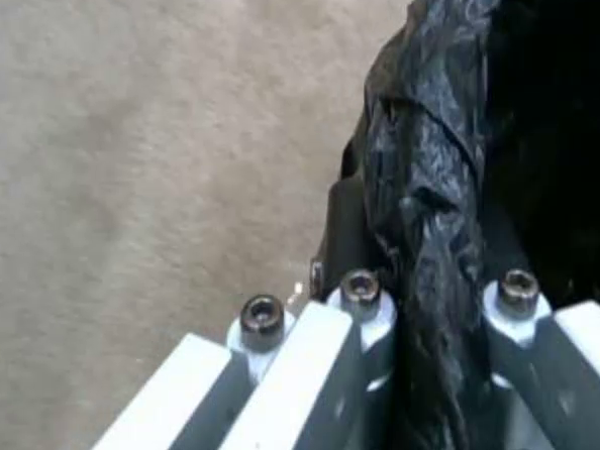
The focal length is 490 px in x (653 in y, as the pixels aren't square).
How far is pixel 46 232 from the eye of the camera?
1.337ft

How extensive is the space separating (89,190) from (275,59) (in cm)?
21.3

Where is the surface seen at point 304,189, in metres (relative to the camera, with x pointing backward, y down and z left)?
(-0.482, -0.027, -0.007)

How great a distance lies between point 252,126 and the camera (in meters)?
0.49

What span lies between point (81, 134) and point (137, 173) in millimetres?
54

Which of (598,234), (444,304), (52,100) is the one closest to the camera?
(444,304)

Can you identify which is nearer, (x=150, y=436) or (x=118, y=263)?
(x=150, y=436)

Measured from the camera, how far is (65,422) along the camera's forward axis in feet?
1.20

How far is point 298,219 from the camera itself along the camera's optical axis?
1.534ft

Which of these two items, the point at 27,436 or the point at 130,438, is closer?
the point at 130,438

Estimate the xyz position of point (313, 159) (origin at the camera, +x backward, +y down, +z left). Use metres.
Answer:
(-0.499, -0.050, -0.016)

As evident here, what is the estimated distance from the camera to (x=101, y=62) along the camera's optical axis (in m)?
0.48

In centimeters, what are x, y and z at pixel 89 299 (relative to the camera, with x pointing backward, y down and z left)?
(-39.7, 4.1, 15.5)

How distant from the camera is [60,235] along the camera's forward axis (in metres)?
0.41

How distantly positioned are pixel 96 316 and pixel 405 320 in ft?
1.14

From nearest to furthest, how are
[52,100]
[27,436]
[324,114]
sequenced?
[27,436] → [52,100] → [324,114]

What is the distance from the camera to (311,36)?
0.56m

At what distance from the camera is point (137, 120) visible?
46.5 cm

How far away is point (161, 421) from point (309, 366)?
0.02 meters

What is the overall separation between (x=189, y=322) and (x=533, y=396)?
350mm

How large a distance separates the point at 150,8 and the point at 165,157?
0.14m

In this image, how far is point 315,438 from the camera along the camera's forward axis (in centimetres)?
7.3

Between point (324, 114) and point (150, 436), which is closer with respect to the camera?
point (150, 436)
